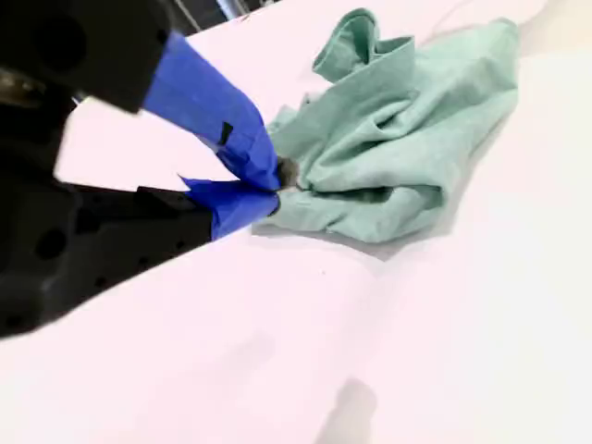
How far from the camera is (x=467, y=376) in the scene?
14.8cm

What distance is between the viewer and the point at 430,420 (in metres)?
0.147

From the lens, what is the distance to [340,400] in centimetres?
17.2

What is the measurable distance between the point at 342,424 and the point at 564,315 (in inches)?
3.80

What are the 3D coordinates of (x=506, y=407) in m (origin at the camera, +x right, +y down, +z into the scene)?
(0.063, 0.070, 0.135)

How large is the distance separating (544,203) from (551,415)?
0.285 ft

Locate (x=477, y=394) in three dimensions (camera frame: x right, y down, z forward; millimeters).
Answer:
(56, 70, 142)

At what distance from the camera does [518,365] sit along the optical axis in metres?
0.139

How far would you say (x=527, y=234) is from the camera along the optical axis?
16.4cm

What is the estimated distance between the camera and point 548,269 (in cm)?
15.1

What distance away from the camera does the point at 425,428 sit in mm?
146

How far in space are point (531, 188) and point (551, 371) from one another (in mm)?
83

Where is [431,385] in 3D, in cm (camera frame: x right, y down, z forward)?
(4.3, 7.2, 15.3)

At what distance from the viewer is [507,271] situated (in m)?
0.160

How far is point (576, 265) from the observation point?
146 millimetres
